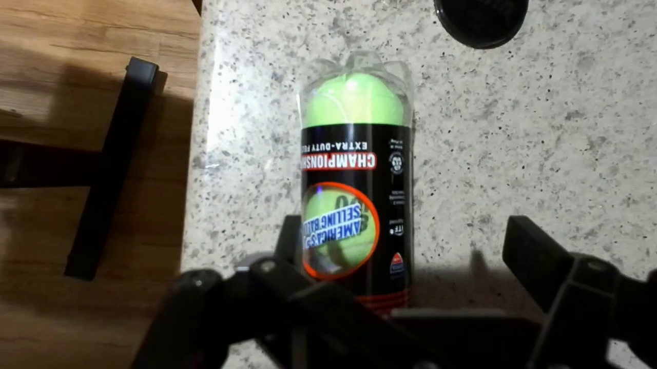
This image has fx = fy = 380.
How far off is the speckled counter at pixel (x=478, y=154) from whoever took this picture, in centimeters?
30.7 centimeters.
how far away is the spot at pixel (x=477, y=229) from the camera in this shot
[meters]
0.307 meters.
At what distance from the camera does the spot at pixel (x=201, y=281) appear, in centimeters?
10.5 centimeters.
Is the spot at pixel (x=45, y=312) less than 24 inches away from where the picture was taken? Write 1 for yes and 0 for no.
0
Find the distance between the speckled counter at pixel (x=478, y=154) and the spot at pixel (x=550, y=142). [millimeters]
65 millimeters.
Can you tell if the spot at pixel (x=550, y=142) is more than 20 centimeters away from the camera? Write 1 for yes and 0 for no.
1
